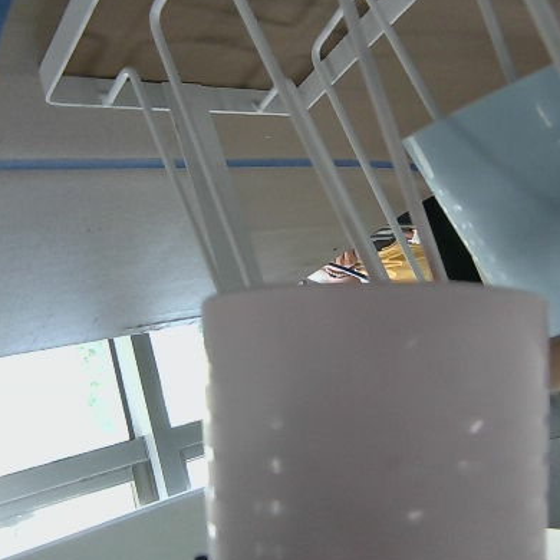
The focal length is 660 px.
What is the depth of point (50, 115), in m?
0.298
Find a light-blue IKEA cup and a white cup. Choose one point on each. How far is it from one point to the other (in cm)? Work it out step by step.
Light-blue IKEA cup: pixel (511, 168), depth ≈ 19.9 cm
White cup: pixel (376, 422), depth ≈ 9.5 cm
Difference in the image plane ≈ 6.7 cm
Depth difference = 19.9 - 9.5 = 10.4 cm
Total distance = √(difference in the image plane² + depth difference²) = √(6.7² + 10.4²) = 12.4 cm
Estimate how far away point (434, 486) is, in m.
0.096
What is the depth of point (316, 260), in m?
0.696
